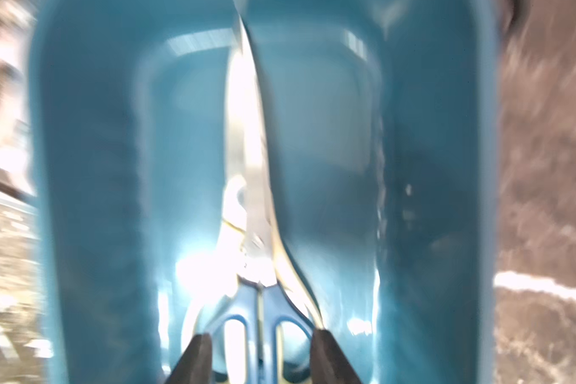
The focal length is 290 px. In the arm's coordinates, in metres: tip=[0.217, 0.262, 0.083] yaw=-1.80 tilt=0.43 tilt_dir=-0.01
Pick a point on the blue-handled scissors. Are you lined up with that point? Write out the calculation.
Blue-handled scissors: at (262, 307)
Going straight down, the gripper lands at: (268, 274)
Offset right in the image ≈ -0.004 m
Offset up in the image ≈ -0.018 m
Image right, in the arm's axes = (cos(yaw), sin(yaw)) = (cos(-1.80), sin(-1.80)) = (-0.227, -0.974)
Image up, in the arm's axes = (-sin(yaw), cos(yaw)) = (0.974, -0.227)
Move = offset right × image right + offset up × image up = -0.004 × (-0.227, -0.974) + (-0.018) × (0.974, -0.227) = (-0.017, 0.008) m
Target = tip + move = (0.217, 0.262) + (-0.017, 0.008) = (0.200, 0.270) m
Length of the move = √((-0.017)² + 0.008²) = 0.019 m
Lined up (within 0.02 m)? 0.019 < 0.02, so yes
